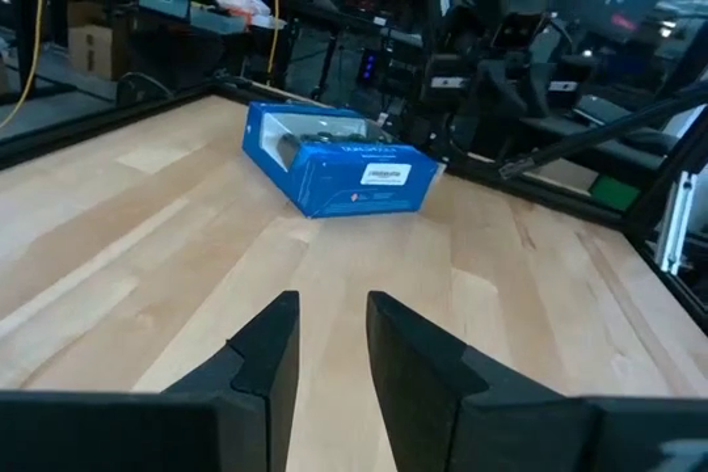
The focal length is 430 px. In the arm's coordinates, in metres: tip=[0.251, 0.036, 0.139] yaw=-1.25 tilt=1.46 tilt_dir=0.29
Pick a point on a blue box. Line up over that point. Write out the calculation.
Blue box: pixel (341, 163)
Where the gripper would land: below the image
Error right in the image ≈ 0.055 m
Error up in the image ≈ 0.342 m
Image right, in the arm's axes = (cos(yaw), sin(yaw)) = (cos(-1.25), sin(-1.25)) = (0.315, -0.949)
Image up, in the arm's axes = (-sin(yaw), cos(yaw)) = (0.949, 0.315)
Move = error right × image right + error up × image up = 0.055 × (0.315, -0.949) + 0.342 × (0.949, 0.315) = (0.342, 0.056) m
Goal = tip + move = (0.251, 0.036) + (0.342, 0.056) = (0.593, 0.092) m
Length of the move = √(0.342² + 0.056²) = 0.347 m
Lined up already (within 0.02 m)? 0.347 ≥ 0.02, so no
